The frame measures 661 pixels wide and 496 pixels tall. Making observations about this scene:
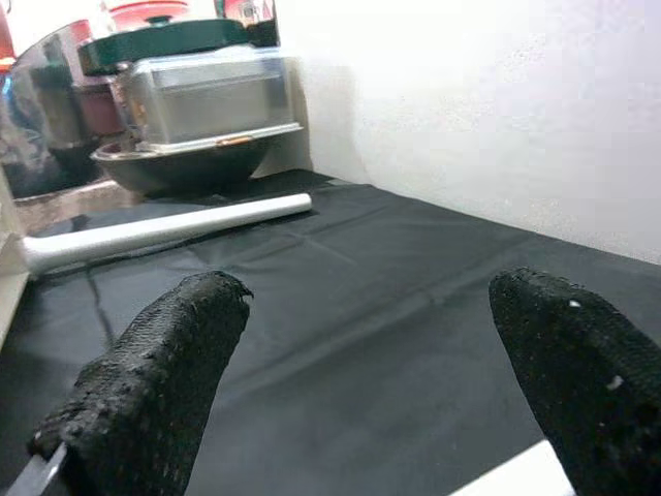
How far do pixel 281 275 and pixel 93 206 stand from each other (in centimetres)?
80.0

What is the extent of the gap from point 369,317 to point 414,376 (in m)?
0.089

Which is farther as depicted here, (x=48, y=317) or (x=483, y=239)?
(x=483, y=239)

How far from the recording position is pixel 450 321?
37.1cm

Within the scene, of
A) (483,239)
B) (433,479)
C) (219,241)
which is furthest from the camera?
(219,241)

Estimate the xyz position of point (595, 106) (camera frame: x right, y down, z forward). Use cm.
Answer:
(27.9, -14.7, 43.6)

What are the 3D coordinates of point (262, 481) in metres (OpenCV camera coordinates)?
(-0.036, 0.132, 0.242)

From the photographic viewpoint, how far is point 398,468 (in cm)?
23.9

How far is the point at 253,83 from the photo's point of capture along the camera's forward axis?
0.835m

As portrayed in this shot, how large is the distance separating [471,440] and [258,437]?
13.2 centimetres

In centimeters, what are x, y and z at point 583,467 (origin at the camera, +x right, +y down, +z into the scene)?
(4.3, 3.7, 7.1)

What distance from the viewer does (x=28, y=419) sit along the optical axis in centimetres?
31.3

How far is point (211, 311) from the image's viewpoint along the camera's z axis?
84mm

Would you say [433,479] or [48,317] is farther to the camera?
[48,317]

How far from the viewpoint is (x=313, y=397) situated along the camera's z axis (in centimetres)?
30.2

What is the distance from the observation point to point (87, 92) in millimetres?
1074

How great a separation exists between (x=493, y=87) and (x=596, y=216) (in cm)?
19.9

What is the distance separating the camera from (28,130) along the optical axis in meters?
0.995

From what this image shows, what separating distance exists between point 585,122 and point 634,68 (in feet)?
0.205

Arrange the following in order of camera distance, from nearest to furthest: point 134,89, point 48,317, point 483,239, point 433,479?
1. point 433,479
2. point 48,317
3. point 483,239
4. point 134,89

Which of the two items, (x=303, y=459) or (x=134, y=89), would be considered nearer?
(x=303, y=459)

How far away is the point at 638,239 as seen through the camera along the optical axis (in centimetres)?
43.1

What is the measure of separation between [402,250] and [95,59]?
2.379 ft
